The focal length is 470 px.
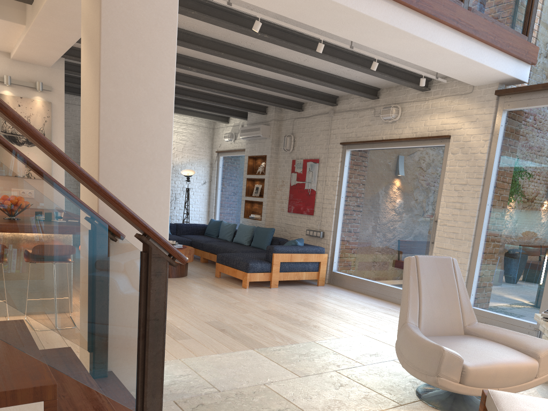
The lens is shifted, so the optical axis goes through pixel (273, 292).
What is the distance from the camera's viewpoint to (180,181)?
10826 millimetres

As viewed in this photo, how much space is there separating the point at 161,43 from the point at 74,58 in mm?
4179

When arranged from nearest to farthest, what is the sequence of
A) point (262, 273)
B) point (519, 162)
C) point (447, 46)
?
point (447, 46)
point (519, 162)
point (262, 273)

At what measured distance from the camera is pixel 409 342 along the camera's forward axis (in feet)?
10.6

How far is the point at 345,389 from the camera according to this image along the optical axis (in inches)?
136

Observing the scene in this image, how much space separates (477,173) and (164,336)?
4.88m

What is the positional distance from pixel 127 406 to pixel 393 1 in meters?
3.87

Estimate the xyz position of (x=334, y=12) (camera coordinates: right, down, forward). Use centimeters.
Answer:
(50, -229, 380)

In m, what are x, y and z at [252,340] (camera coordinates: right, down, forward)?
(-0.20, 0.45, 4.45)

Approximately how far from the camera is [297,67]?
19.7ft

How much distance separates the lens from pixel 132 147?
2786mm

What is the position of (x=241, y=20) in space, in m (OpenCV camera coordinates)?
(-0.32, -2.63, 4.50)

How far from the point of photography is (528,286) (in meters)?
5.27

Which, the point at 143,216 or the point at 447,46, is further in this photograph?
the point at 447,46

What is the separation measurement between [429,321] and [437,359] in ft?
2.45

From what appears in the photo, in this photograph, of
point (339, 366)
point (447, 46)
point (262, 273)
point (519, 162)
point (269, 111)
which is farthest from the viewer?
point (269, 111)

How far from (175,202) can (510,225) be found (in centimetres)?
754

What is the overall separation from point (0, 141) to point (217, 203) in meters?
9.64

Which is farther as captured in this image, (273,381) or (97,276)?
(273,381)

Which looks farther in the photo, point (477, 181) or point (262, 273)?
point (262, 273)

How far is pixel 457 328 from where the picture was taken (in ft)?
12.0

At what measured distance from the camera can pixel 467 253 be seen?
5768 mm

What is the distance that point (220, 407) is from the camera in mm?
2976
